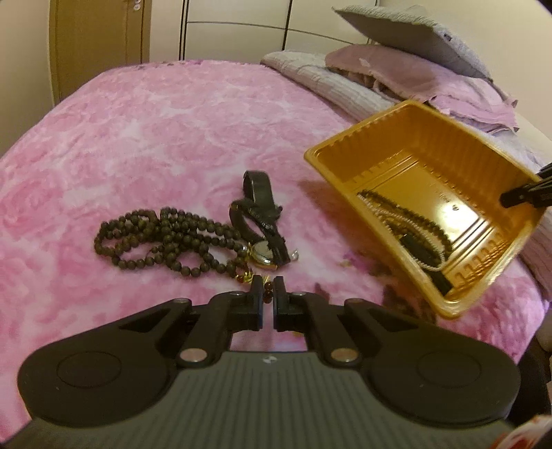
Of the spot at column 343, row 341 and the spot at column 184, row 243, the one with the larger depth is the spot at column 184, row 243.
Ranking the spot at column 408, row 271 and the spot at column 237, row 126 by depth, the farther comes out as the spot at column 237, row 126.
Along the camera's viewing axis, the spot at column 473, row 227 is 239mm out.
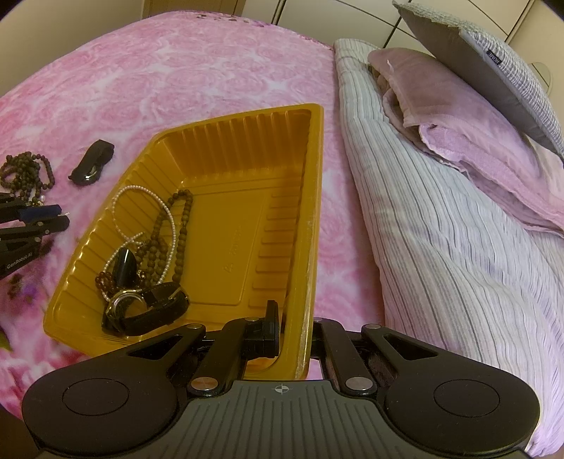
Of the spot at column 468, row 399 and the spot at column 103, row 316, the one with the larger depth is the spot at column 103, row 316.
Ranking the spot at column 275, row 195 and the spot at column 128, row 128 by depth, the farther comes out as the spot at column 128, row 128.
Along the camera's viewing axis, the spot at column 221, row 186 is 293mm out.
